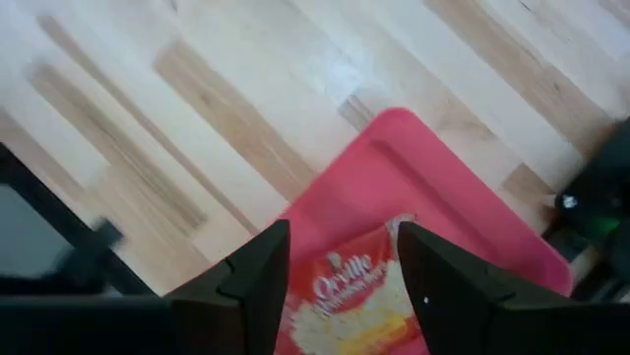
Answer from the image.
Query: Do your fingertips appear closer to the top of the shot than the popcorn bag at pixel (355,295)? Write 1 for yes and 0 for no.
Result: 1
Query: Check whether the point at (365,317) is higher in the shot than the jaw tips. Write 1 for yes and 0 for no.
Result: 0
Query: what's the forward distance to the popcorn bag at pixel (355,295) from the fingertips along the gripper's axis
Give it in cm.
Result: 11.2
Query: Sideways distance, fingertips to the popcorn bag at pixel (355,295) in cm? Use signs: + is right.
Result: +2.1
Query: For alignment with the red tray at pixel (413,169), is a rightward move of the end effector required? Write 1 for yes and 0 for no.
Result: 1
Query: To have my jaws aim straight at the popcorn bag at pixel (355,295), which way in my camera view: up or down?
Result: down
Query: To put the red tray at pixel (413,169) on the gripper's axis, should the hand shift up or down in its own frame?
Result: down
